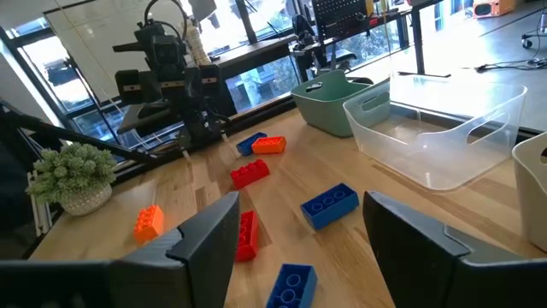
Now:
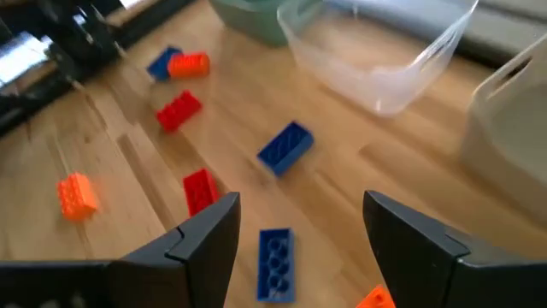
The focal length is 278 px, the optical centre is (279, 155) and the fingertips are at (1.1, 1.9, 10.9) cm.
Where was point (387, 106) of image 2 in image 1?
[439, 181]
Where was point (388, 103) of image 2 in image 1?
[439, 177]
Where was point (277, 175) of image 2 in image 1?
[316, 229]
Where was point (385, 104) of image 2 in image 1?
[436, 179]
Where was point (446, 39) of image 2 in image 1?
[495, 116]
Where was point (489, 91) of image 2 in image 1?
[538, 154]
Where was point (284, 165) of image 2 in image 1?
[324, 219]
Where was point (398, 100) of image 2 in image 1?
[451, 176]
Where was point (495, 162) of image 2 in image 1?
out of view
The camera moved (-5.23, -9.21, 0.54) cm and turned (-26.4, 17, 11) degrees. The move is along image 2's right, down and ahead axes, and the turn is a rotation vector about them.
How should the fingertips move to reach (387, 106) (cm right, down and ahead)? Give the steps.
Match in image 1: (439, 181)
Lens distortion: small
Without the rotation = (439, 181) rotated by (26.4, -17, -11) degrees = (340, 29)
Parallax in y = 29 - 106 = -77 px
Pixels from centre = 29 - 155 = -126 px
Depth = (focal length · move down - pixels from centre · move ahead) / parallax = (278 · (-9.21) - (-126) · 0.54) / (-77) = (-2560.38 - (-68.04)) / (-77) = -2492.34 / (-77) = 32.4 cm
Right of the camera = (x - centre x) · depth / focal length = (387 - 279) · 32.4 / 278 = 12.6 cm
Down from the camera = (y - centre y) · depth / focal length = (106 - 155) · 32.4 / 278 = -5.7 cm
From the fingertips = (right, down, depth) - fingertips = (12.6, -5.7, 32.4) - (1.1, 1.9, 10.9) = (11.5, -7.6, 21.5) cm
If I closed now, would that point be between the fingertips? no
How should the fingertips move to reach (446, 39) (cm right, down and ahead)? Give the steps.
Match in image 1: (495, 116)
Lens distortion: small
Without the rotation = (495, 116) rotated by (26.4, -17, -11) degrees = (390, -52)
Parallax in y = -52 - 39 = -91 px
Pixels from centre = -52 - 155 = -207 px
Depth = (focal length · move down - pixels from centre · move ahead) / parallax = (278 · (-9.21) - (-207) · 0.54) / (-91) = (-2560.38 - (-111.78)) / (-91) = -2448.6 / (-91) = 26.9 cm
Right of the camera ≈ 16.4 cm
Down from the camera ≈ -11.3 cm
From the fingertips = (right, down, depth) - fingertips = (16.4, -11.3, 26.9) - (1.1, 1.9, 10.9) = (15.3, -13.2, 16.0) cm
If I closed now, would that point be between the fingertips? no
